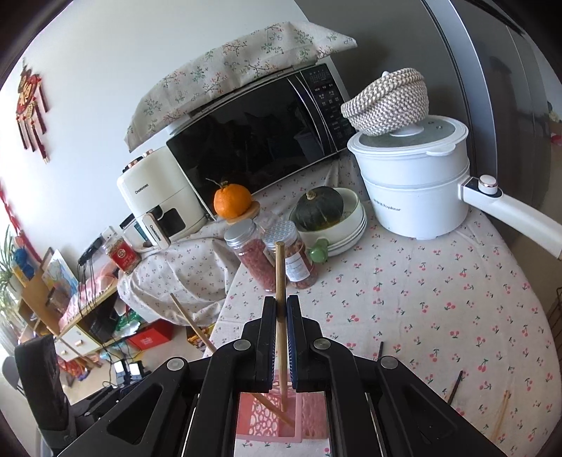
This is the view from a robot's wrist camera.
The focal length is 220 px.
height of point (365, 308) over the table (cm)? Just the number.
0.0
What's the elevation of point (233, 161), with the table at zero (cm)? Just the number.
22.0
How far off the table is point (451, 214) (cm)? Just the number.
5.3
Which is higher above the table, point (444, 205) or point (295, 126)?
point (295, 126)
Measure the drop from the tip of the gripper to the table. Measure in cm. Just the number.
19.2
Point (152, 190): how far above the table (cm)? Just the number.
27.7
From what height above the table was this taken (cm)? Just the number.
29.0
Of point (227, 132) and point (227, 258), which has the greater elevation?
point (227, 132)
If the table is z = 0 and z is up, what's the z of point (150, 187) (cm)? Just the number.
28.7
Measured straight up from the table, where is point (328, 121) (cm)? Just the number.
20.8
